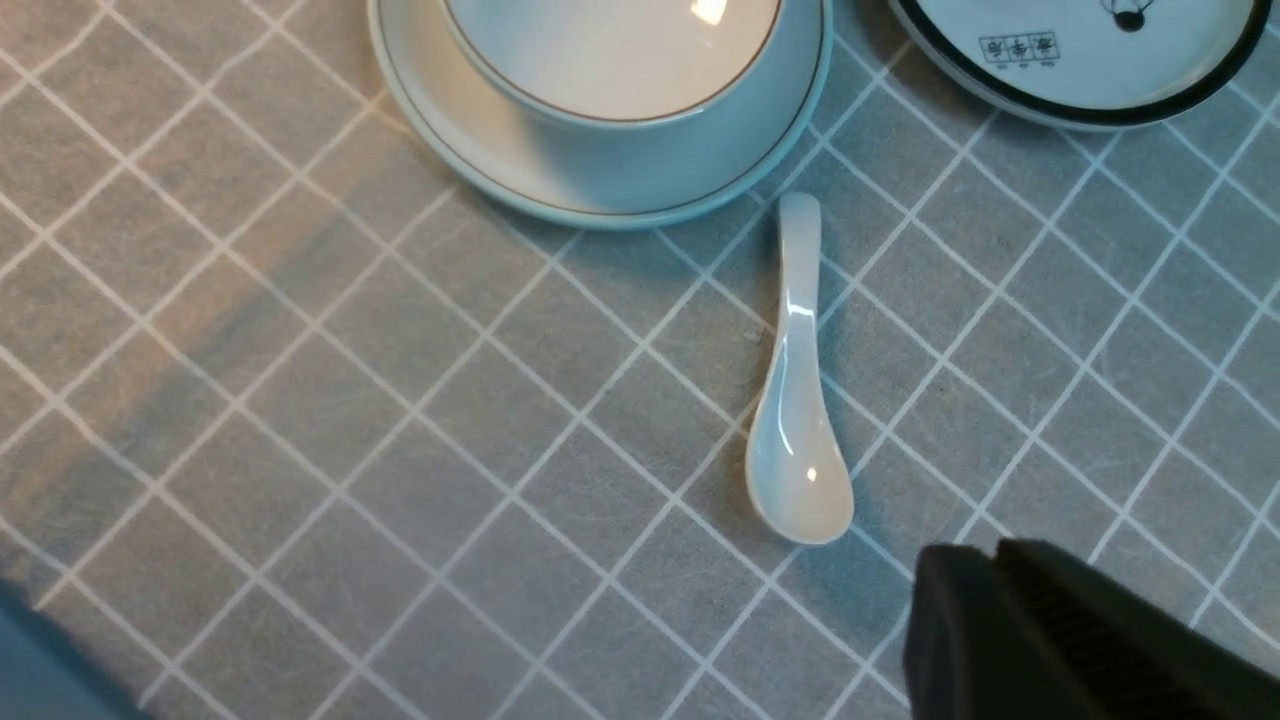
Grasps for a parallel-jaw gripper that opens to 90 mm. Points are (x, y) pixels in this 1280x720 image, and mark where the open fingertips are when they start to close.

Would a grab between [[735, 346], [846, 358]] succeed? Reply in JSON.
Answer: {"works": true}

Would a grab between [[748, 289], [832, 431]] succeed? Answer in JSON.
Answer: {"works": false, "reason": "finger_hits_object"}

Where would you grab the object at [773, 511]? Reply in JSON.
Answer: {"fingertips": [[736, 358], [843, 370]]}

